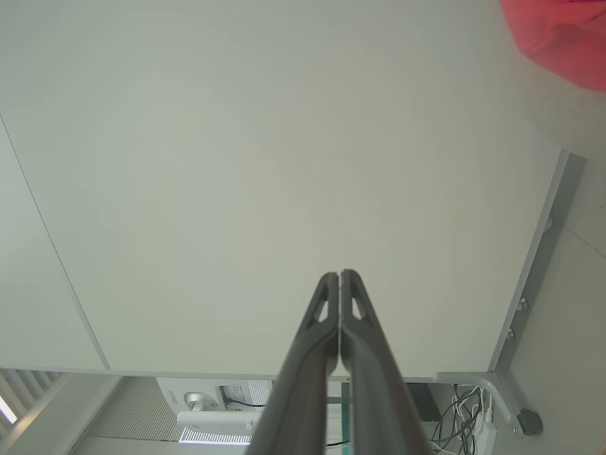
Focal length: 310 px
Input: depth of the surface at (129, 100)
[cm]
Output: 66.7cm.
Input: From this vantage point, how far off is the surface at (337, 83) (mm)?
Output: 610mm.
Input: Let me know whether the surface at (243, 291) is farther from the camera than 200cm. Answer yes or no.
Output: No.
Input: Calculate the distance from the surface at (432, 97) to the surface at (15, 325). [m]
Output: 1.262m.
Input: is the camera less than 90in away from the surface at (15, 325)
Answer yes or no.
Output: Yes.
